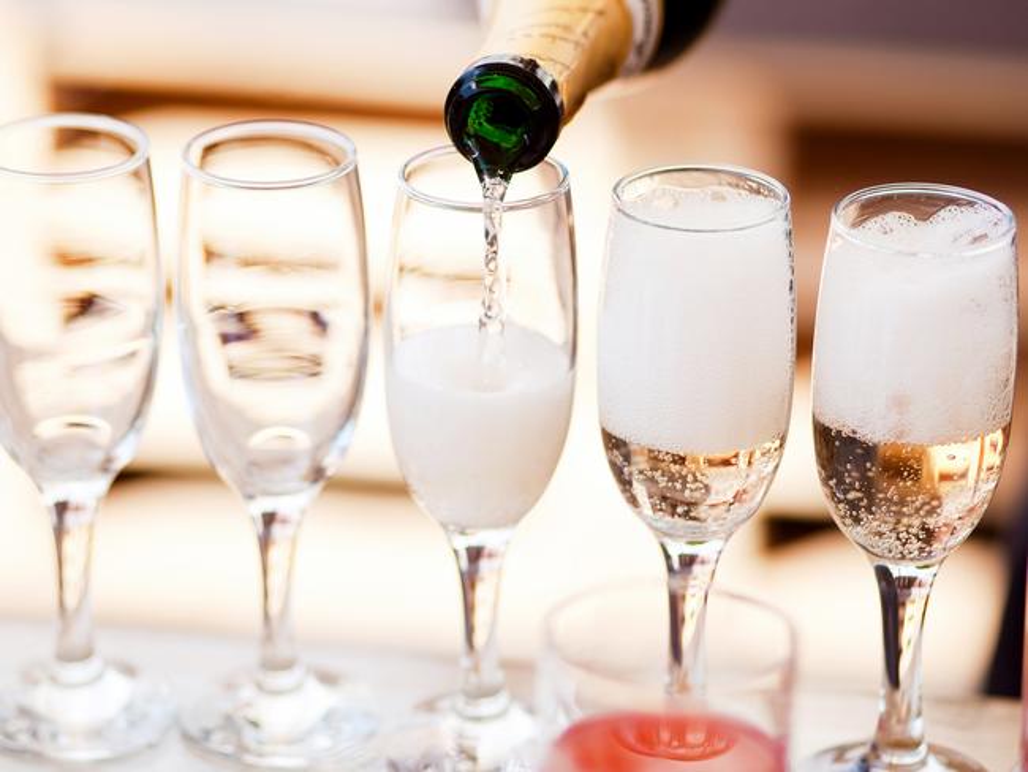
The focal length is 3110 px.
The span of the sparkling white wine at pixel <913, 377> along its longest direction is 10 cm.
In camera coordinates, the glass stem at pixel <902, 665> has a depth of 93 cm.
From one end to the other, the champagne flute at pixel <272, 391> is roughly 20 cm.
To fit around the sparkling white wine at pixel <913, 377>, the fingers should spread 6 cm.
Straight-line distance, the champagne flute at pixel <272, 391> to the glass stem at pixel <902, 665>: 21 cm.
